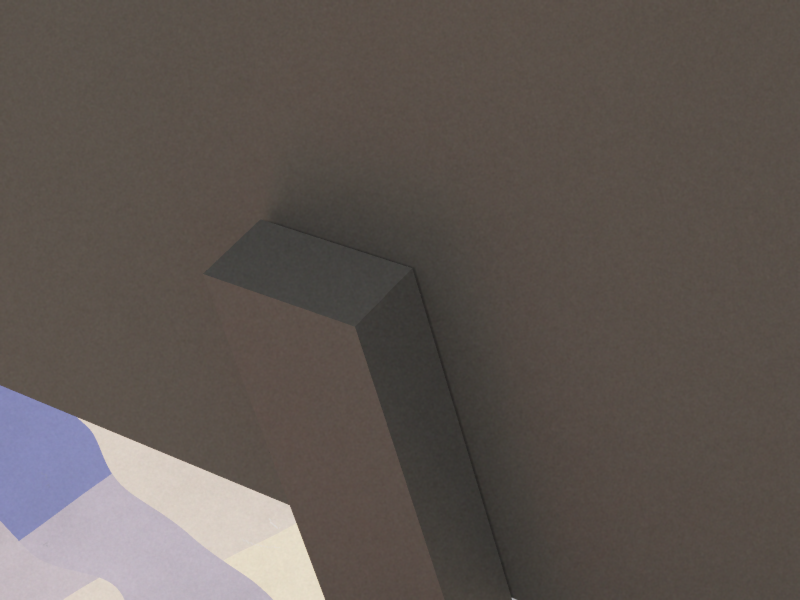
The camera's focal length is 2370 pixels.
Find the distance between point (x=475, y=492) and the camera.
Around 682 mm
What's the z-distance of point (x=204, y=43) from the camera?
Around 626 mm
Report the depth value at point (x=111, y=429).
Around 816 mm
At what distance from the camera does point (x=449, y=213) appear?
Around 606 mm
Quick one: depth of point (x=271, y=72)?
Around 615 mm
Camera distance of point (x=251, y=486)?
Around 777 mm
